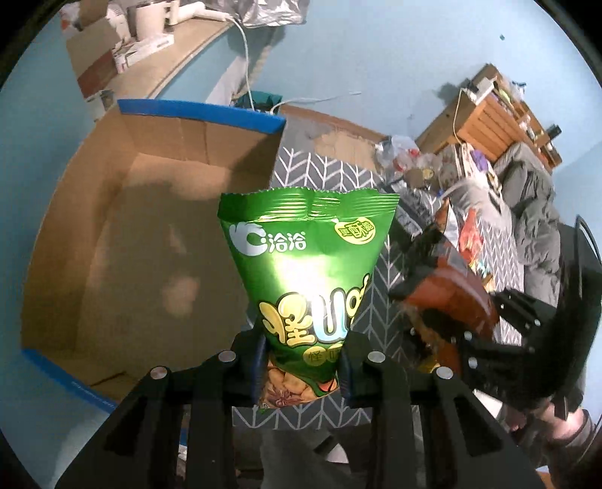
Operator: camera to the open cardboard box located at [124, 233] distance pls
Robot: Around 228 millimeters
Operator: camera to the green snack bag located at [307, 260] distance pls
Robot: Around 77 millimeters
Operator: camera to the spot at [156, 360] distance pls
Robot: Around 200 millimeters
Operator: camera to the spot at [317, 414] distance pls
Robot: Around 231 millimeters
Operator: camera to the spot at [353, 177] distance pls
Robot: Around 341 millimeters
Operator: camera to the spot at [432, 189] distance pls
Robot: Around 1076 millimeters
